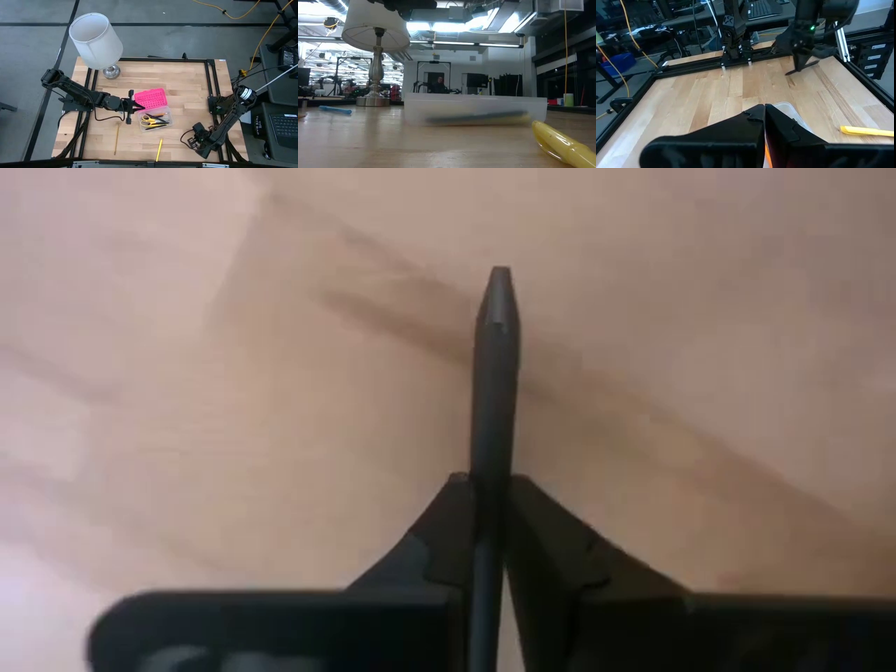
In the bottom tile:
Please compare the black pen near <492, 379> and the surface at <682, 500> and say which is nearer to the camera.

black pen near <492, 379>

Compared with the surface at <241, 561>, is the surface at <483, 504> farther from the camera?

No.

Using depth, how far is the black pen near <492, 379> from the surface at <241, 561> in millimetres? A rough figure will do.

90

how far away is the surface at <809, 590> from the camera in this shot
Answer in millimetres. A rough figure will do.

124

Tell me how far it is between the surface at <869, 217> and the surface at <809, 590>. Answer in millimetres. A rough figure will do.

97

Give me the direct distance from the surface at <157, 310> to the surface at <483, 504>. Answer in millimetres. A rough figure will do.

96

